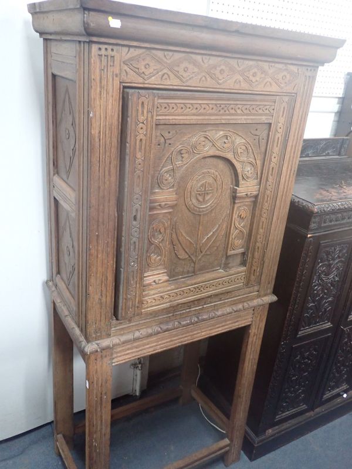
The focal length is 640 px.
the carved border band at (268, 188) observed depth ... 224 cm
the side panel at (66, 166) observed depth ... 210 cm
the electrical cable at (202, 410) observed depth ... 312 cm
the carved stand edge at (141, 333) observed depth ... 215 cm
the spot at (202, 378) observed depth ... 319 cm
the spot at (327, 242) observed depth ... 248 cm
